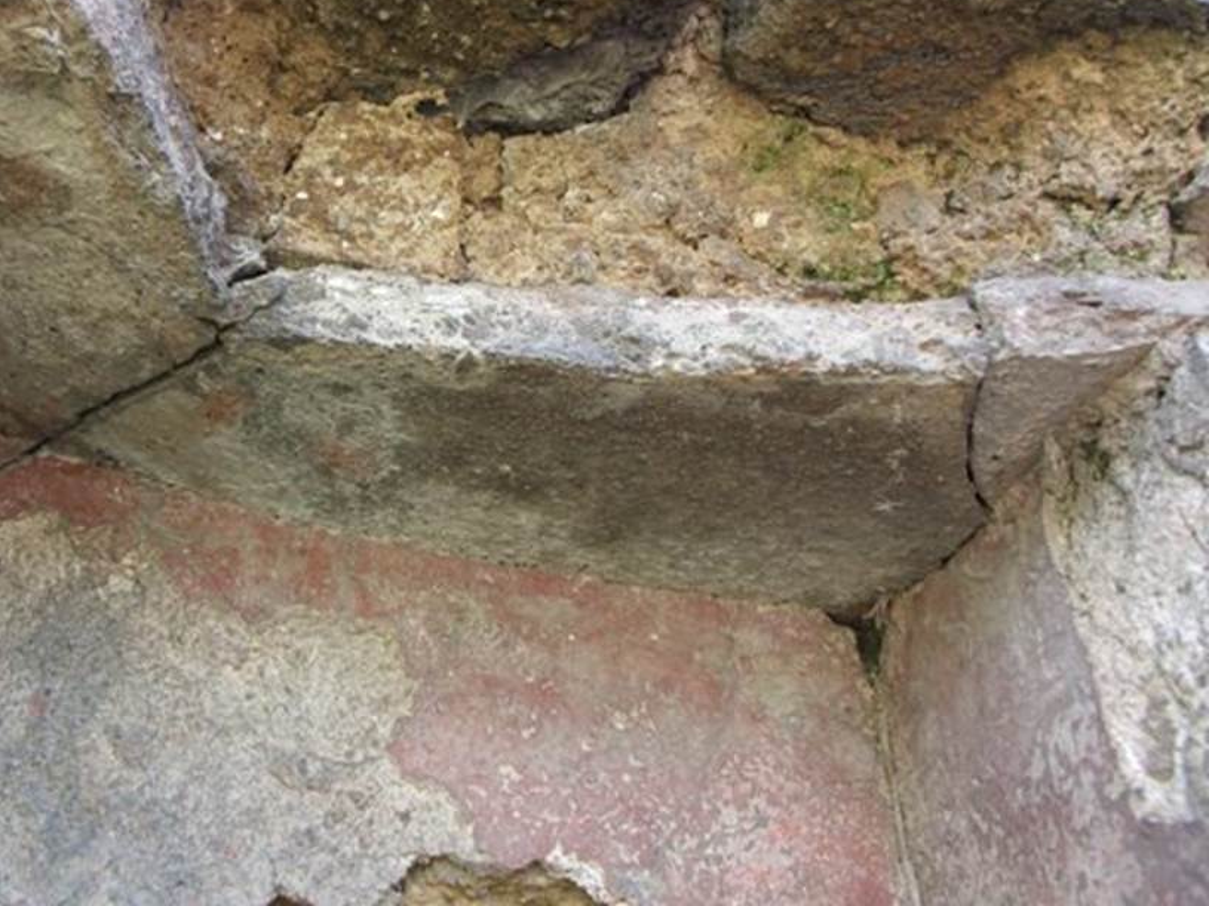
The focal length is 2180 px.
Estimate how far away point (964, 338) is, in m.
0.99
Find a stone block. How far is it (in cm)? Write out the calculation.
Pixel: (586, 427)
Edges: (100, 412), (959, 458)
Size in pixels = sqrt((959 - 100)^2 + (458 - 412)^2) = 860 px
Physical size: about 40.0 cm
Depth = focal length * physical size / size in pixels = 2180 * 40.0 / 860 = 101.4 cm
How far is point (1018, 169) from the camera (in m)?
1.09
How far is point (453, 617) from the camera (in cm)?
109.4
